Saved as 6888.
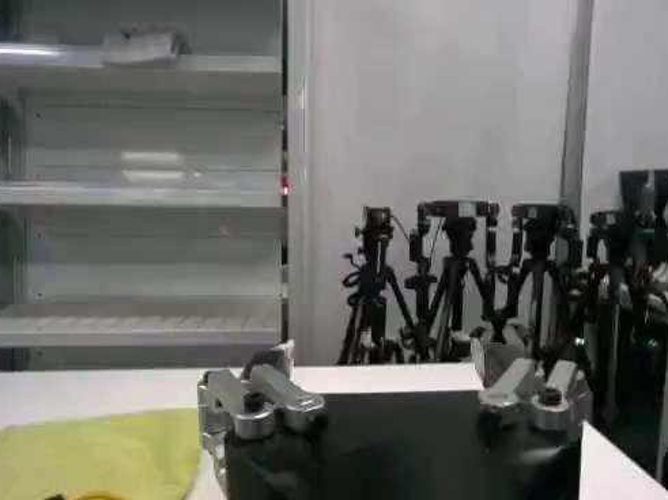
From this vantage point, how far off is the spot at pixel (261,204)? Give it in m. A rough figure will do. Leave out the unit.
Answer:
1.2
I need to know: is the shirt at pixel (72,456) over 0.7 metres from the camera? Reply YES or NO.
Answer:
NO.
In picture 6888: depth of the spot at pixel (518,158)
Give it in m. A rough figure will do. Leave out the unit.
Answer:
1.8
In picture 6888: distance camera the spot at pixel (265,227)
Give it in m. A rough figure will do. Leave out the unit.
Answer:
1.6
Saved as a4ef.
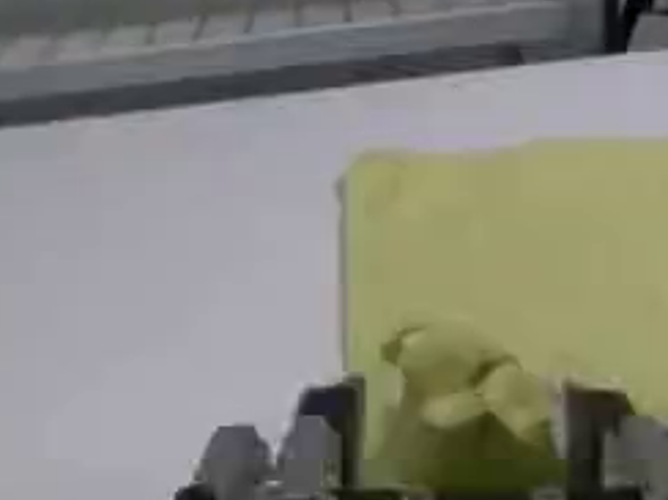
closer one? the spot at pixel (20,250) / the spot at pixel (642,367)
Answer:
spot at pixel (642,367)
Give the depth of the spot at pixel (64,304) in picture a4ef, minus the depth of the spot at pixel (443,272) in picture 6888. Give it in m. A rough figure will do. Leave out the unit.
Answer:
-1.0
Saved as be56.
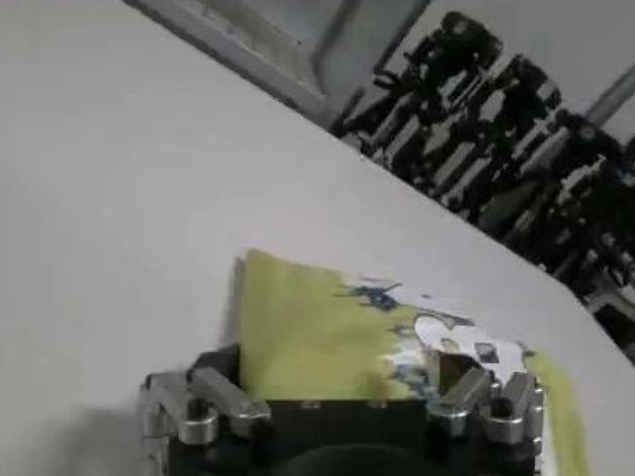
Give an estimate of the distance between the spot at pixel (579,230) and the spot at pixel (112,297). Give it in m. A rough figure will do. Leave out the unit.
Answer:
1.6
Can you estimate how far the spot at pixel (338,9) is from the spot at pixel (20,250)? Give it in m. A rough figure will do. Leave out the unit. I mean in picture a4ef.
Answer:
0.8
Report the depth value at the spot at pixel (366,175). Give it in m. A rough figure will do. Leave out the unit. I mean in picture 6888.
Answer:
1.8
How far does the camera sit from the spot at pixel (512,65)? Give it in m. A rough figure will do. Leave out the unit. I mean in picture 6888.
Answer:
1.8
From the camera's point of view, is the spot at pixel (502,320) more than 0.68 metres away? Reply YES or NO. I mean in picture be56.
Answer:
NO.
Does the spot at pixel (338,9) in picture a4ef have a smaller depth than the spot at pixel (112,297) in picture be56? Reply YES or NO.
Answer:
NO.
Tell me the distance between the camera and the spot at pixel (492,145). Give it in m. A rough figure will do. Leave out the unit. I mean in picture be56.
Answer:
1.3
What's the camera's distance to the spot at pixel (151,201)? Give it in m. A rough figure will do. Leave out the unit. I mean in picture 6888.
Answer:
1.2
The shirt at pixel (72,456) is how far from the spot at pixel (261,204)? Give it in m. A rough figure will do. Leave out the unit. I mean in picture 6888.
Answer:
0.8
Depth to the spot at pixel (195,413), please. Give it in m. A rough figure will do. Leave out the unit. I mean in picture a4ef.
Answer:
0.3
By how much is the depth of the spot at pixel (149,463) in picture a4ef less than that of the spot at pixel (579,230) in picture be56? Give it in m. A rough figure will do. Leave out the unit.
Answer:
1.2
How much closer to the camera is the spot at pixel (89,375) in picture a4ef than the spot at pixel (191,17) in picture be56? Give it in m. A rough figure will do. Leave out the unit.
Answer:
0.6
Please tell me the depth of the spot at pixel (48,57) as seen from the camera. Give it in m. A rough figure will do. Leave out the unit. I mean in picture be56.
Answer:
0.3
